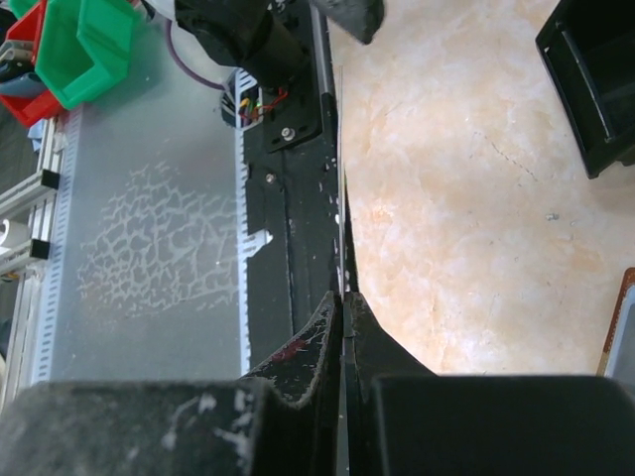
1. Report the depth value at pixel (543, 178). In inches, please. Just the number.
12.1
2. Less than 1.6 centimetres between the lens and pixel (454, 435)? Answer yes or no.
No.
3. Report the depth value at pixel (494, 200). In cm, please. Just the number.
32.4
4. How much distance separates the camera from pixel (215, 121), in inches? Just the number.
21.4
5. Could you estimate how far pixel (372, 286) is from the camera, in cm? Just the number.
36.8
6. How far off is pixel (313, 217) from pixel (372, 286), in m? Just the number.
0.096
